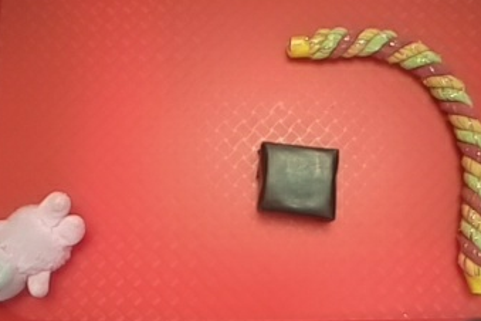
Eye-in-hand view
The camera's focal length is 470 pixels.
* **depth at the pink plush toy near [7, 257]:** 25.8cm
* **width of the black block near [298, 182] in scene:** 4.3cm
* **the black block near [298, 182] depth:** 27.0cm
